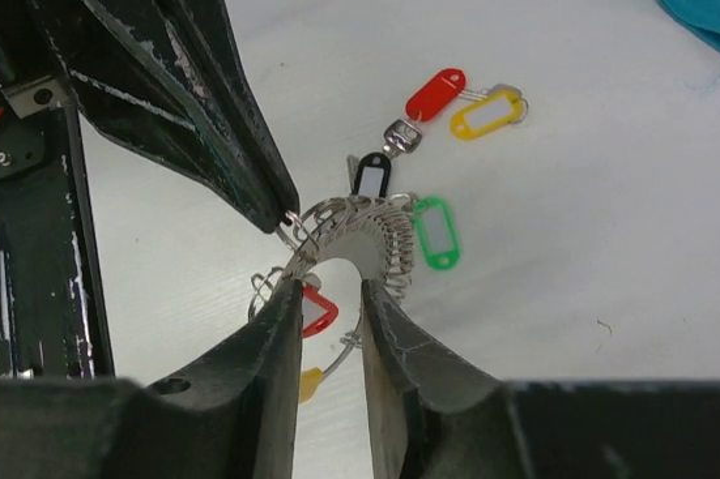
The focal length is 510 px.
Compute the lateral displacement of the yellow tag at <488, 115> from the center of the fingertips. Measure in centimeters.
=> 10.2 cm right
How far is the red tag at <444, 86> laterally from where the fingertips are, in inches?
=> 3.0 in right
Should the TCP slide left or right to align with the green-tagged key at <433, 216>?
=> right
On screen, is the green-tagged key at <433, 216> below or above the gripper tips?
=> above
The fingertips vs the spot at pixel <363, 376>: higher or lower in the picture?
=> higher
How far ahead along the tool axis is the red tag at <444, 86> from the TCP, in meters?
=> 0.215 m
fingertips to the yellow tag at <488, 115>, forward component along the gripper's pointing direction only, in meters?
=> 0.191 m
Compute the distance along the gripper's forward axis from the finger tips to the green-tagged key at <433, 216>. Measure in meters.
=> 0.133 m
